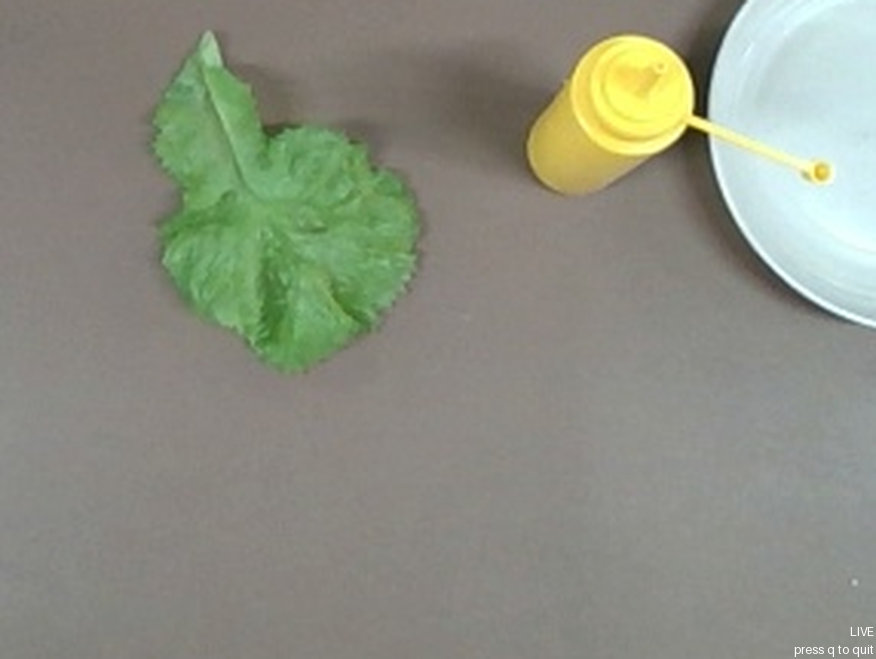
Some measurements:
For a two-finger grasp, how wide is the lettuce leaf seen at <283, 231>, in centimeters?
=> 14.6 cm.
